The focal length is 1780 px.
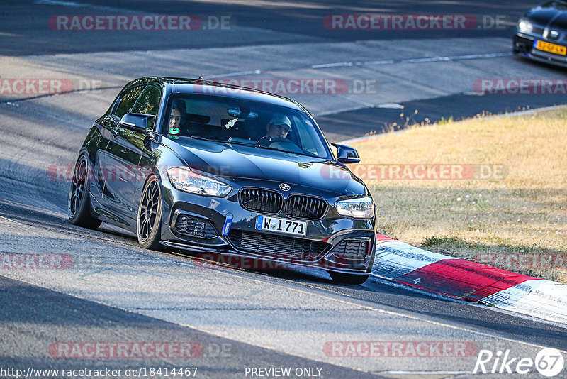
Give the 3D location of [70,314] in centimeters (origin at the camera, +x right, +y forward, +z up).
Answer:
(-138, 1156, -81)

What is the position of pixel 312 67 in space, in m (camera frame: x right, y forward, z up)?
(0.75, 45.41, 3.11)

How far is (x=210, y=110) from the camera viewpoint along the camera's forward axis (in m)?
17.8

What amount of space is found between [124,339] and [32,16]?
39543 millimetres

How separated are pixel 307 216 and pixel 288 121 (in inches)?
117

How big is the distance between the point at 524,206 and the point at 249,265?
1013 cm

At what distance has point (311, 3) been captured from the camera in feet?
214

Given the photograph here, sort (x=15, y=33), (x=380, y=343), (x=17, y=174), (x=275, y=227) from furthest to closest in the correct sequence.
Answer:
(x=15, y=33), (x=17, y=174), (x=275, y=227), (x=380, y=343)

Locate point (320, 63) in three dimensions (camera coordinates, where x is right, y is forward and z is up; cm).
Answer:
(95, 4647, 328)

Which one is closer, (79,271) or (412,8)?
(79,271)

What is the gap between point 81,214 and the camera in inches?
763

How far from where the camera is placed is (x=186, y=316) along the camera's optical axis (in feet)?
39.5

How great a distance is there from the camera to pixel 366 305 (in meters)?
14.1

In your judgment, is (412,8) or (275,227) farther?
(412,8)

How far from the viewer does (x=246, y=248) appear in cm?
1544

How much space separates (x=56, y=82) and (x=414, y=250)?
17.6 meters

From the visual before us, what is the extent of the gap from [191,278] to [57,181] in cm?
1219

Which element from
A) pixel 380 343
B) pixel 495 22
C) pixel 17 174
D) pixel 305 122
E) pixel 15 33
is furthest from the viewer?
pixel 495 22

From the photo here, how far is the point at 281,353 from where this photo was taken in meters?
11.2

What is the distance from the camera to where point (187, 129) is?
17.4 metres

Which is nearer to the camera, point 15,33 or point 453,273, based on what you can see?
point 453,273

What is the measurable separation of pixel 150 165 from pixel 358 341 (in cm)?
499

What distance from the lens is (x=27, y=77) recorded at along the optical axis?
3647 cm
